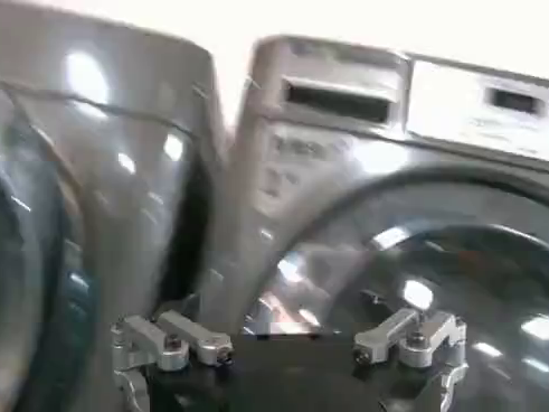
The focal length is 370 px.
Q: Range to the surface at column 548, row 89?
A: Around 0.545 meters.
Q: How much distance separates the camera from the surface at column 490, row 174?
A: Around 0.521 meters.
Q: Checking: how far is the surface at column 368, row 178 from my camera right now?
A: Around 0.507 meters.
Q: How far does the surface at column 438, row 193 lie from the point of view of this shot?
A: Around 0.523 meters.
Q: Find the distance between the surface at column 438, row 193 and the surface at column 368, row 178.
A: Around 0.106 meters.
